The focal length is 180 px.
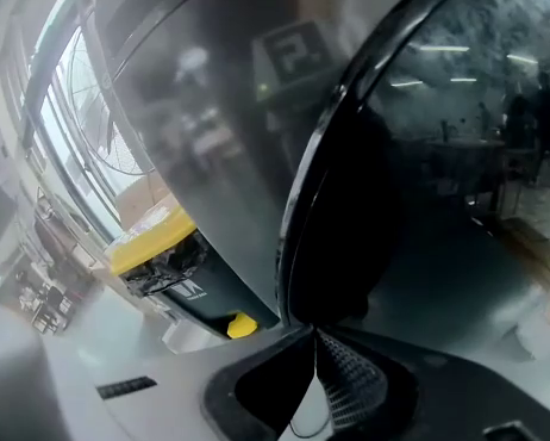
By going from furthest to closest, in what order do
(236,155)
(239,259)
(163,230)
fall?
(163,230) → (239,259) → (236,155)

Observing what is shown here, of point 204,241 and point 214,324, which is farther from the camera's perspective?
point 214,324

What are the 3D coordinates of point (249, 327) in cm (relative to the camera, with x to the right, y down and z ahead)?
(-12.1, 42.9, 67.5)

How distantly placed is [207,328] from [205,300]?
188 millimetres

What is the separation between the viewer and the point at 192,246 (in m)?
0.420

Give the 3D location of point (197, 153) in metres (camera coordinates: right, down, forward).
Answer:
(-0.049, -0.042, 0.111)

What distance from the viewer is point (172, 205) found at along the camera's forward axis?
512 mm

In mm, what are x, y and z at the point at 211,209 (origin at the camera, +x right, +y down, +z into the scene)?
(-48, -9, 139)

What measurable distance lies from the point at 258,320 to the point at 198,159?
702mm

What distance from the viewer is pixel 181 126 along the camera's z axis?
10.2cm

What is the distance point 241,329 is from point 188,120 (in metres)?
0.777

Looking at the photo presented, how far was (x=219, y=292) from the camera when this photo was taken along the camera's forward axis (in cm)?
55.2

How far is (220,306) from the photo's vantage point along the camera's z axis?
1.995 ft

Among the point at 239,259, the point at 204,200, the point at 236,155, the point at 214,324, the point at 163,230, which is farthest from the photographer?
the point at 214,324

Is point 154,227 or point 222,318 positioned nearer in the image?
point 154,227

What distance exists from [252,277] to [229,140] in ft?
0.444

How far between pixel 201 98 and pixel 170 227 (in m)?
0.386

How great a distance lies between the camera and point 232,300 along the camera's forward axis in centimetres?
59.5

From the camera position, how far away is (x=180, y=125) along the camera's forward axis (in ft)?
0.332

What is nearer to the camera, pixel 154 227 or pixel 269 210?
pixel 269 210

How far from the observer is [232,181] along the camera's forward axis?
0.388ft

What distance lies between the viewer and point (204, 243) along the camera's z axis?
0.431 meters
